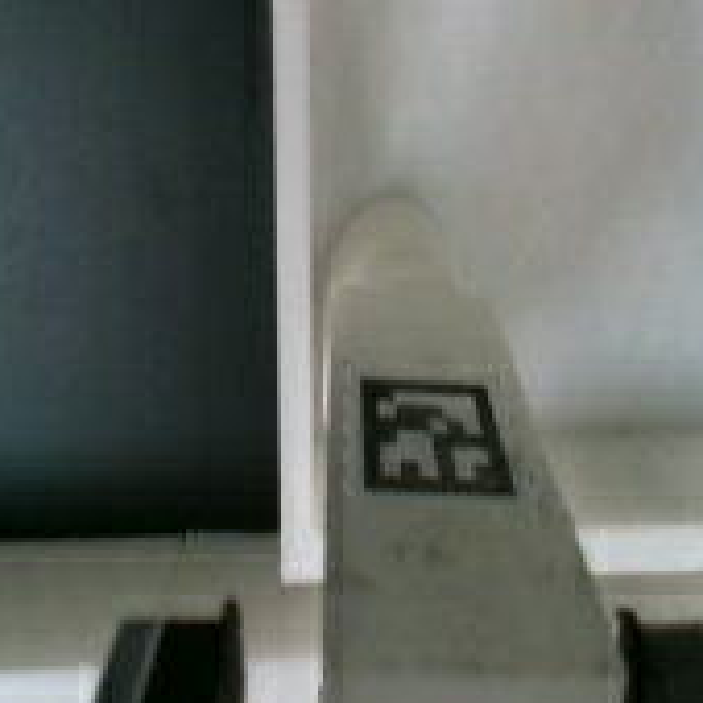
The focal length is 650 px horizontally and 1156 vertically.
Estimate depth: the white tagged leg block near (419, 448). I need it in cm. 9.0 centimetres
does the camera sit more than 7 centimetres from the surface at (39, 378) yes
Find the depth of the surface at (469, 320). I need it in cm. 11.5 centimetres
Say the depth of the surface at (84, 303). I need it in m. 0.161 metres
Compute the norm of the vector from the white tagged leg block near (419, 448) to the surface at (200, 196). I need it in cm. 8.5 centimetres
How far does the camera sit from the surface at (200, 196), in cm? 15.6 centimetres
